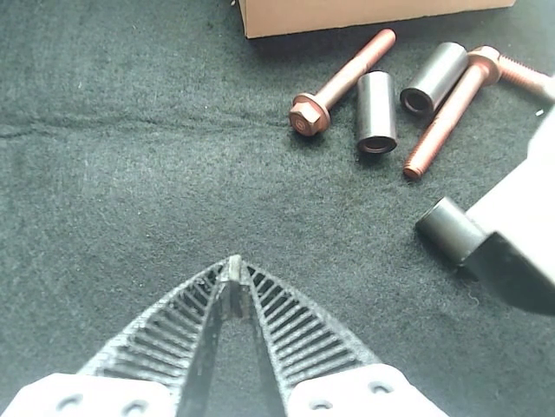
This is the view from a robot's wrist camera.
Query: I'm curious how long the sleeves is. Round it. Tell me briefly.
Result: Lengthwise, the sleeves comes in at around 4 centimeters.
Query: Depth of the bolts from the viewer? Round it. Answer in a sentence.
Result: In this image, the depth of the bolts is roughly 18 centimeters.
Query: Tell me how far it is between the sleeves at (375,112) and the bolts at (347,76). Round it. Answer in a sentence.
Result: Measured point to point, the sleeves and the bolts are 2 centimeters apart.
Query: Where along the depth axis is the sleeves, counting from the camera? Round it. Answer in a sentence.
Result: Looking through the camera, the sleeves are about 17 centimeters away.
